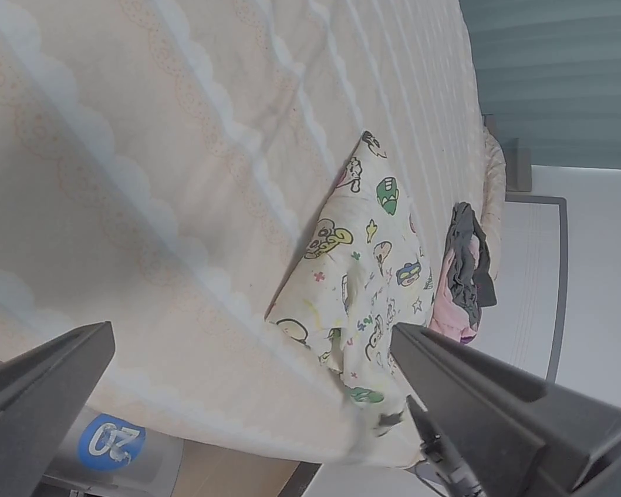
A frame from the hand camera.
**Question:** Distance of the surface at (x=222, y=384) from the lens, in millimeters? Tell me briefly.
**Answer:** Around 209 millimetres.

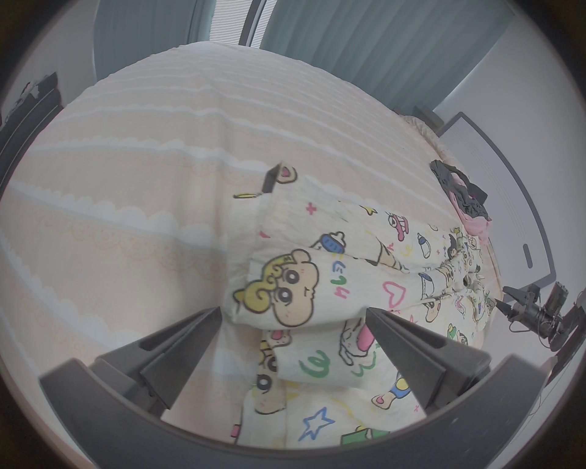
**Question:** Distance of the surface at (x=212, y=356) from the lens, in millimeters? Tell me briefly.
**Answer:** Around 68 millimetres.

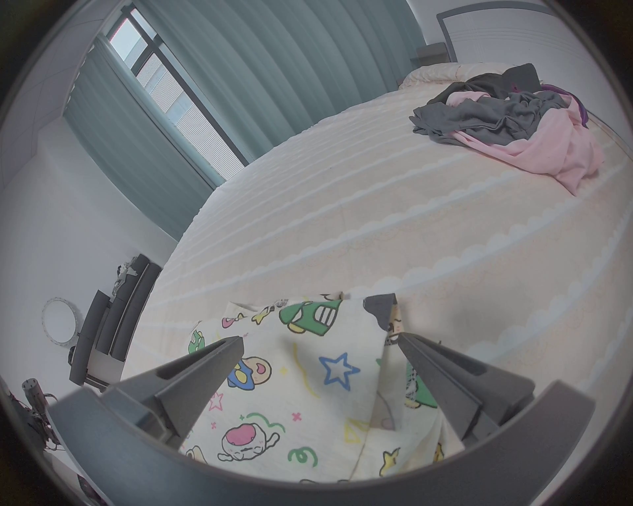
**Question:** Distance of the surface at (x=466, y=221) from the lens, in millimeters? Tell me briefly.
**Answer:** Around 135 millimetres.

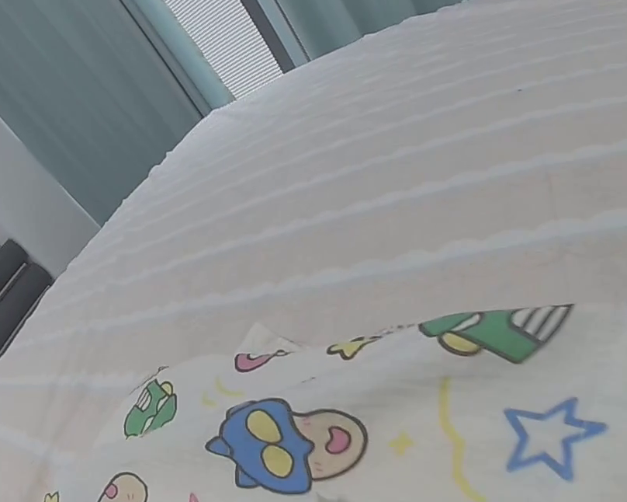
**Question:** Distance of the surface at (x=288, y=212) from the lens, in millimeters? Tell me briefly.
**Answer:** Around 371 millimetres.

